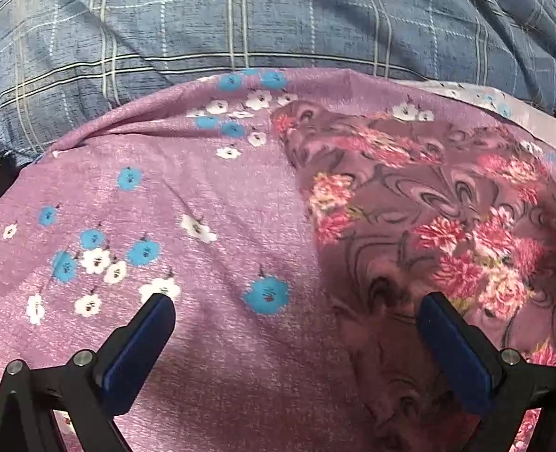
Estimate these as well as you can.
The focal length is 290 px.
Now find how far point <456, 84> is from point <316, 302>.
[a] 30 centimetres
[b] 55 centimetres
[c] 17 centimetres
a
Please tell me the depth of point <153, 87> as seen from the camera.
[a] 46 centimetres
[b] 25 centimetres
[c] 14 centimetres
b
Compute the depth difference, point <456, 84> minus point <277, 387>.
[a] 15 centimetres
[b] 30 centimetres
a
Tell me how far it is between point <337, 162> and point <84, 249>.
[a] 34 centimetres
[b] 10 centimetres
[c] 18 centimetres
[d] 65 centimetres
c
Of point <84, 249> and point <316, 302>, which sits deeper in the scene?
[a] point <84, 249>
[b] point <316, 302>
a
